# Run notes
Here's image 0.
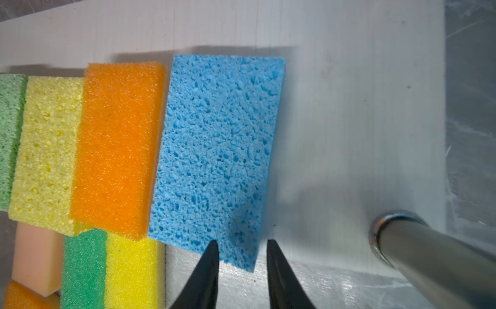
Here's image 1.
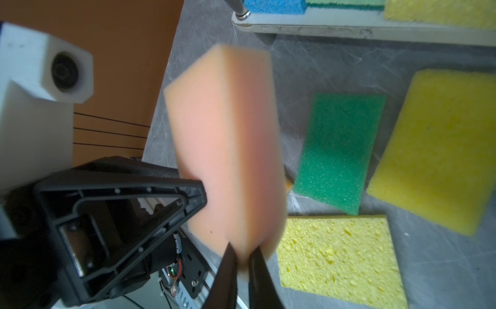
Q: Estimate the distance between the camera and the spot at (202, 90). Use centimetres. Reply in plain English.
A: Somewhere near 8.9 cm.
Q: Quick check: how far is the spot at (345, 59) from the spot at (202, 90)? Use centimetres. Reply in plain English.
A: Just about 20.1 cm.
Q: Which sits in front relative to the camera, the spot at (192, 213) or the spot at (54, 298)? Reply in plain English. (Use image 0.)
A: The spot at (192, 213), I think.
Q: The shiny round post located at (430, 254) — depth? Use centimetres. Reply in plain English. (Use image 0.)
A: Roughly 7.2 cm.
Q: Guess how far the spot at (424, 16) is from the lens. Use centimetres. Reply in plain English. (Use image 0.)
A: It's about 9.8 cm away.
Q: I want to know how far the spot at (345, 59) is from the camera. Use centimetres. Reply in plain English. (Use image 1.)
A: Estimated at 20.9 cm.
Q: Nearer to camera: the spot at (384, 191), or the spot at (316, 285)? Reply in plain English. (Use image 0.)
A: Pretty sure it's the spot at (384, 191).
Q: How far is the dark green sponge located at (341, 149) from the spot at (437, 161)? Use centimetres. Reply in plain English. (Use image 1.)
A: They're about 7.1 cm apart.
